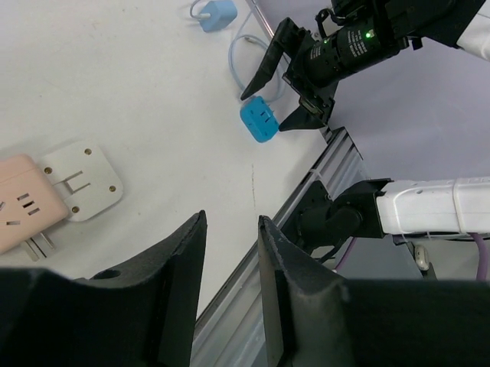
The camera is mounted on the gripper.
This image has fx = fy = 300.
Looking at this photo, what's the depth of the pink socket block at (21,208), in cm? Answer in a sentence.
That's 21.2 cm.
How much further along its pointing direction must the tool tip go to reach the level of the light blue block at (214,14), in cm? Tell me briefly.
Close to 37.8 cm.
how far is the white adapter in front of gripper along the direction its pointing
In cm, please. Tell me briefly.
Roughly 9.0 cm.
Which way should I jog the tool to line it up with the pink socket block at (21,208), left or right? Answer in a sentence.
I'm going with left.
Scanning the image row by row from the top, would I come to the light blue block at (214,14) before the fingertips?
Yes.
